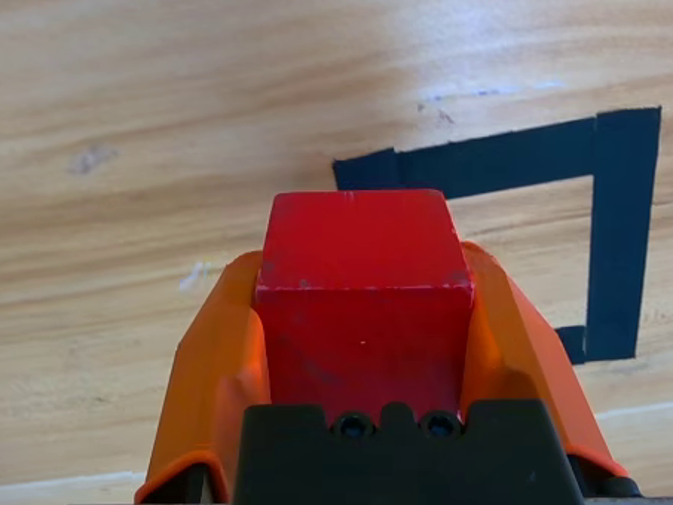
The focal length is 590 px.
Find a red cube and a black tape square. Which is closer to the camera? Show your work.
Red cube: at (363, 290), depth ≈ 10.7 cm
Black tape square: at (618, 233), depth ≈ 20.1 cm
Compare the depths: 10.7 < 20.1
Answer: red cube
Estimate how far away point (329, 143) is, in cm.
18.6
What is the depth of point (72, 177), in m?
0.192
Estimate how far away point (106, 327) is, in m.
0.222
